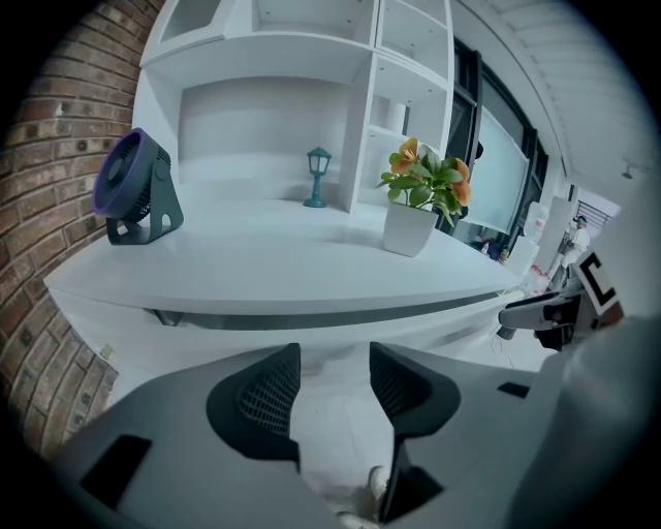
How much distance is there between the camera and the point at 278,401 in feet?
0.214

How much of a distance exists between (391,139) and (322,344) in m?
0.544

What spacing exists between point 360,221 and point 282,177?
0.448m

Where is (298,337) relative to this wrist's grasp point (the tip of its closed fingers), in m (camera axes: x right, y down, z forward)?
(-0.032, -0.003, -0.006)

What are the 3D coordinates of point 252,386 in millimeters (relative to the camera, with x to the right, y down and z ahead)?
(-33, 49, 51)

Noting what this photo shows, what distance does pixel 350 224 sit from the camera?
32.7cm

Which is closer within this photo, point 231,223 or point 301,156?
point 231,223

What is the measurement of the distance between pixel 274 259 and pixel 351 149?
45.9cm

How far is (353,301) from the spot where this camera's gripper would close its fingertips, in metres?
0.030

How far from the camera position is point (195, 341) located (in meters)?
0.090

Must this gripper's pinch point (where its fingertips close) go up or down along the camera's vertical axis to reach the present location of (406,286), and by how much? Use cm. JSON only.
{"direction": "up", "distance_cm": 3.4}

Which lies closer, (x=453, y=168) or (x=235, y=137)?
(x=453, y=168)

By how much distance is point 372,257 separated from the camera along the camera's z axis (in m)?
0.195

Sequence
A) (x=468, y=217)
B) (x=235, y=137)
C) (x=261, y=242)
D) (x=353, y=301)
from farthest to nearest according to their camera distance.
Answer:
1. (x=468, y=217)
2. (x=235, y=137)
3. (x=261, y=242)
4. (x=353, y=301)

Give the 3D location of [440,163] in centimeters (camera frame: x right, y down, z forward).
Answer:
(12.1, -11.7, 13.8)

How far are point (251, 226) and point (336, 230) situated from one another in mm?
150

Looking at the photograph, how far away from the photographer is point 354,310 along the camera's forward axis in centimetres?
12.3

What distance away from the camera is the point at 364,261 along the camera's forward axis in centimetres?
18.3

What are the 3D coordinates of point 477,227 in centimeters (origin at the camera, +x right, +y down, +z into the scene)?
(191.9, -52.2, 161.6)

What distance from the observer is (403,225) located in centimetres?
18.9

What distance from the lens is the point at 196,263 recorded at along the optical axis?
135mm

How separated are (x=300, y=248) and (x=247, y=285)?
3.51 inches

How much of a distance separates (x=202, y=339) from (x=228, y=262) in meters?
0.080

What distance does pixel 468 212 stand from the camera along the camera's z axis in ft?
3.997

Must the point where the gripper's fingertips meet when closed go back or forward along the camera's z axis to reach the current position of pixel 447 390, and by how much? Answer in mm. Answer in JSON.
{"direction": "back", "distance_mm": 70}

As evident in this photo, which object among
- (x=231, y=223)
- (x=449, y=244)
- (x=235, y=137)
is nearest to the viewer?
(x=231, y=223)

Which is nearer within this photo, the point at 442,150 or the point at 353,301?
the point at 353,301
